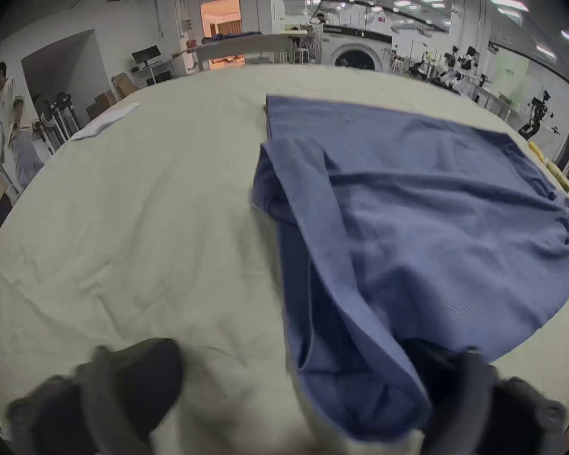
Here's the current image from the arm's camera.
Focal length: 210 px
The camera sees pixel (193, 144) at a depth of 19.7 cm.
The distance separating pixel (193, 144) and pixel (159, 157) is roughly 4.0 cm.
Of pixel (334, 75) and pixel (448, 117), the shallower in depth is pixel (448, 117).
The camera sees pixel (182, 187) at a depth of 15.2 cm.
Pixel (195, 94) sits 35.6 cm from the camera.
